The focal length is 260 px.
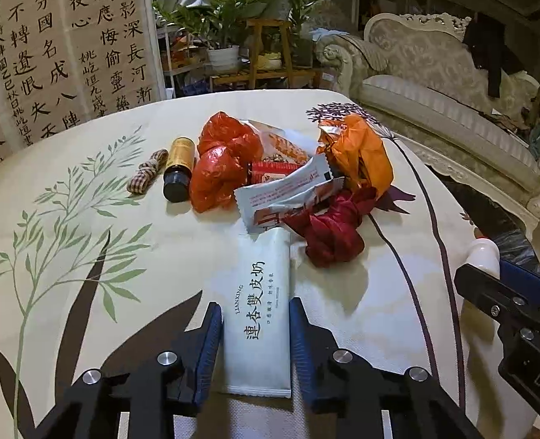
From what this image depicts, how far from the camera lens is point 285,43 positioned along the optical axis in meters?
1.010

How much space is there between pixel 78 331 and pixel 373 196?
201 mm

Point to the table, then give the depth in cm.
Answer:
(41,291), 12.0 cm

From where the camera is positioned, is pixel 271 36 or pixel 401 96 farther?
pixel 401 96

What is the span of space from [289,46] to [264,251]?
127.8cm

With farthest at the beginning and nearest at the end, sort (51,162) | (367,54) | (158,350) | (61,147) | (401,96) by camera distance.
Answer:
(367,54) > (401,96) > (61,147) > (51,162) > (158,350)

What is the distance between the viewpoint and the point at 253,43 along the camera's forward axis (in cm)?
96.9

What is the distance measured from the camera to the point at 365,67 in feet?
4.267

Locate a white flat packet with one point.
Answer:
(258, 312)

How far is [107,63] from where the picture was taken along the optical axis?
66.4cm

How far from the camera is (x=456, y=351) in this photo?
0.101 metres

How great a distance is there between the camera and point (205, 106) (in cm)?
34.4

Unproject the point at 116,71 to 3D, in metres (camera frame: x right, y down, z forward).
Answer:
(-0.549, -0.571, 0.711)

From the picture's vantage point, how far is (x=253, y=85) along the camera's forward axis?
1099 mm

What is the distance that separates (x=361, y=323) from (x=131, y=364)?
119 millimetres

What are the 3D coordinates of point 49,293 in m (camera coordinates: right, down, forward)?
(-0.149, 0.046, 0.120)

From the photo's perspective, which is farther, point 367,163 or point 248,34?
point 248,34

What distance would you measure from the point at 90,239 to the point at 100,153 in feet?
0.516

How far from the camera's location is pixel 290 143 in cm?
20.6
